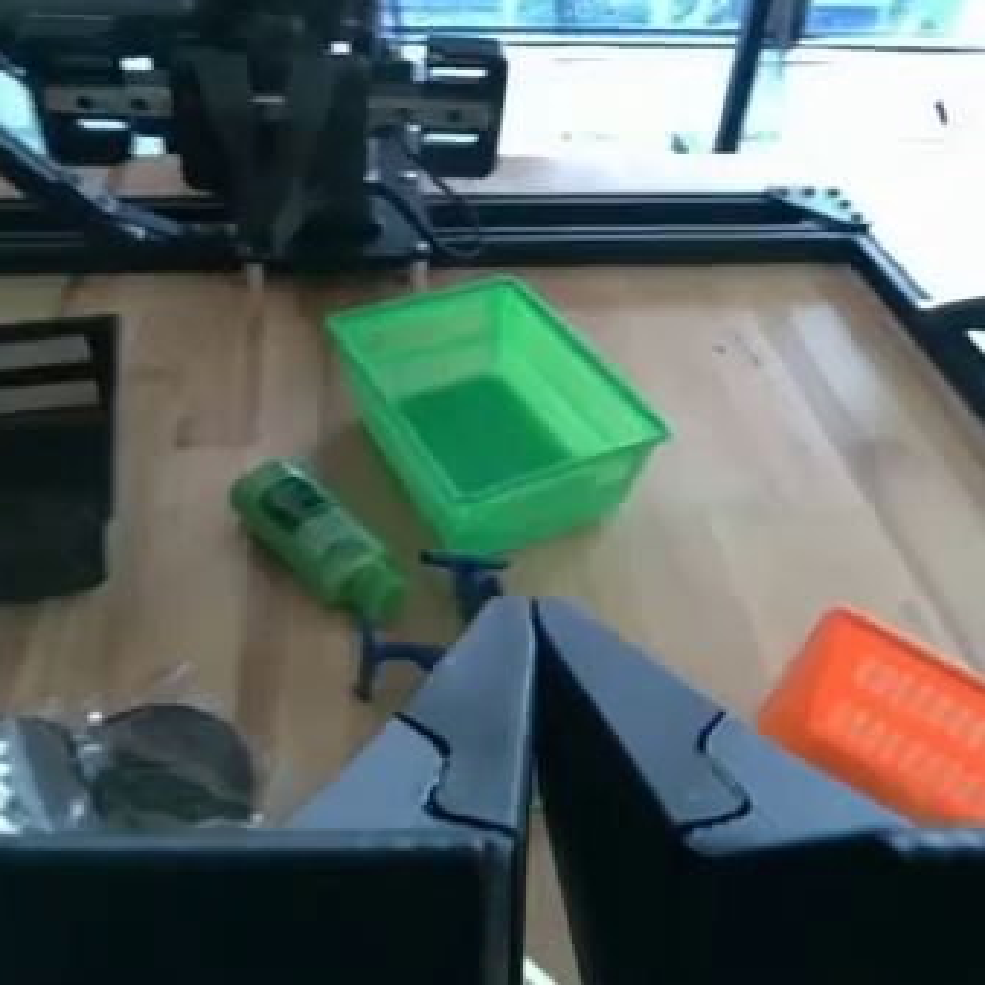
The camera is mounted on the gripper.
Question: Where, left or right, would the orange bin seen at (893, 719) be in a top-bottom flipped copy of the picture?
(a) left
(b) right
Answer: (b)

Question: Sliding the camera sideways to get the orange bin seen at (893, 719) out of the shot quickest, which way should it move, left or right?
(a) left
(b) right
Answer: (a)

